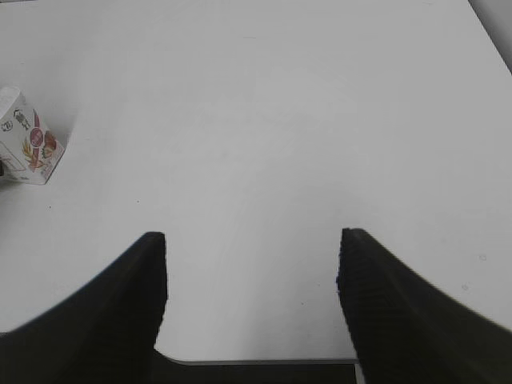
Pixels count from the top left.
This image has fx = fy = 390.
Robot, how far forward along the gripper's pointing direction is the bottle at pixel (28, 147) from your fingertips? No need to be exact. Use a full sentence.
Only counting the approach direction, the bottle at pixel (28, 147) is forward of the fingertip plane by 0.27 m.
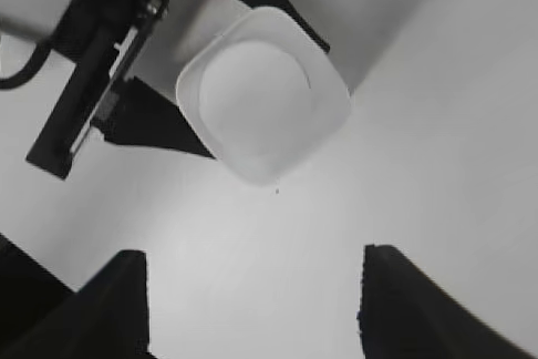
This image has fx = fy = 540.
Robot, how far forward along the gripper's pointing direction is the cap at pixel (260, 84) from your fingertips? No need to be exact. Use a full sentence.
Only counting the approach direction, the cap at pixel (260, 84) is forward of the fingertip plane by 0.07 m.
